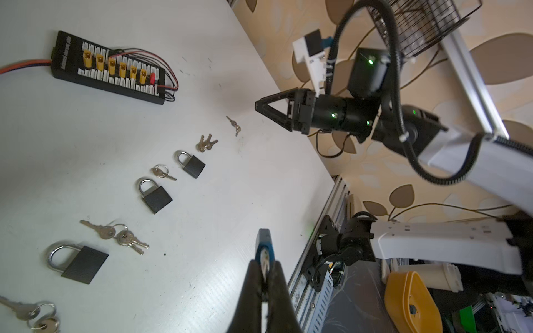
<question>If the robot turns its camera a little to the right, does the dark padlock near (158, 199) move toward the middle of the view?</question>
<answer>No.</answer>
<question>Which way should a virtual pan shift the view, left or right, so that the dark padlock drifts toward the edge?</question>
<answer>Right.</answer>
